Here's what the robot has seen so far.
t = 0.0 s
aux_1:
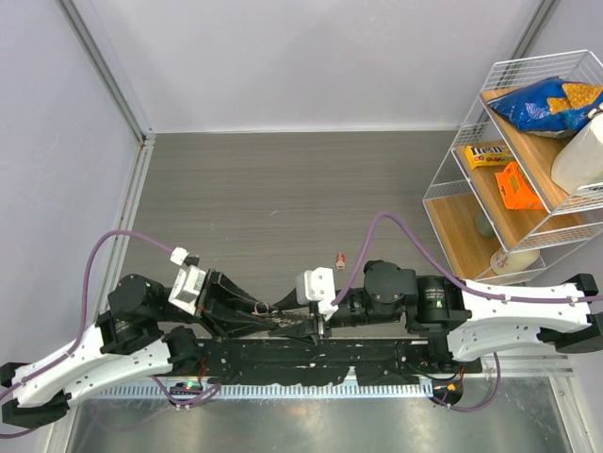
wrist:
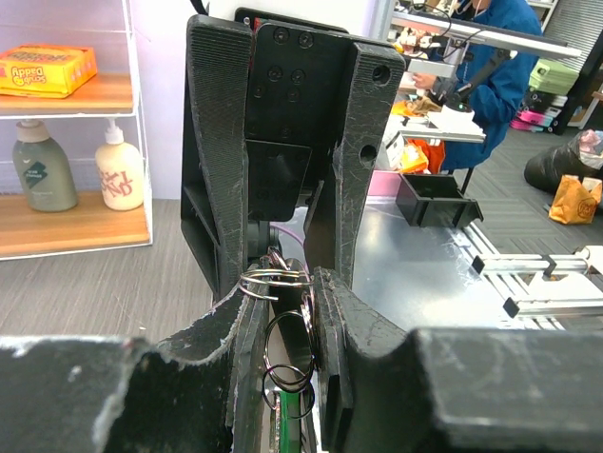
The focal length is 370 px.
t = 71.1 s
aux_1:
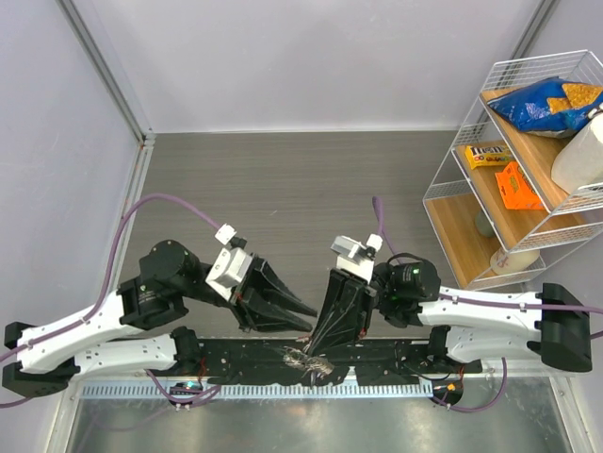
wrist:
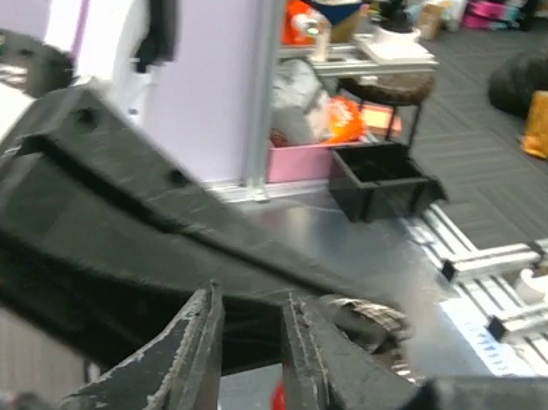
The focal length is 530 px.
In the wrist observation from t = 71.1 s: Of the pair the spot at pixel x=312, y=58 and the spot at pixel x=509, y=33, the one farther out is the spot at pixel x=509, y=33.
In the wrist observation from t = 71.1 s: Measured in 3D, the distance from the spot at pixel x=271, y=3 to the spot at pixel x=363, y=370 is 70.1 cm.
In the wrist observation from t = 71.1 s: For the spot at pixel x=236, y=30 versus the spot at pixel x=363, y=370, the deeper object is the spot at pixel x=236, y=30.
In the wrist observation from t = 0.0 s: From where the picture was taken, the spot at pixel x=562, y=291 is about 71.4 cm away.
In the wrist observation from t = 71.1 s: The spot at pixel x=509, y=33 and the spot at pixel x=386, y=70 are 371.6 cm apart.
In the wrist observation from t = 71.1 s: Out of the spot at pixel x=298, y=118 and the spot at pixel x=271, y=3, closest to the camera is the spot at pixel x=271, y=3.
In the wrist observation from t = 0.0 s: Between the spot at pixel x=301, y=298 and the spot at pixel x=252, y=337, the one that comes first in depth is the spot at pixel x=252, y=337.
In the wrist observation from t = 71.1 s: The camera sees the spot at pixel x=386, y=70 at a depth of 134.1 cm.
